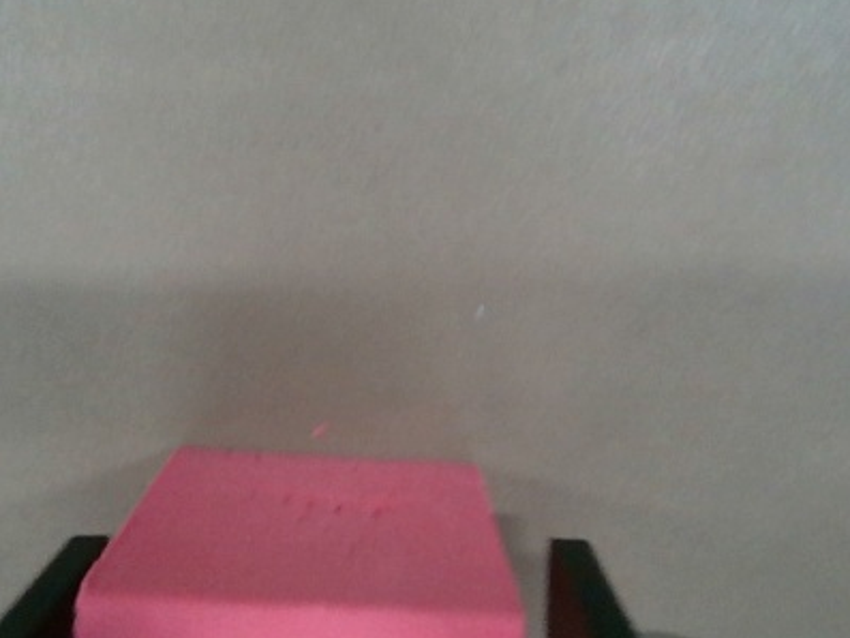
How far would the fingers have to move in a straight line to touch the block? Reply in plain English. Measured from the fingertips, the block is 57 mm away.
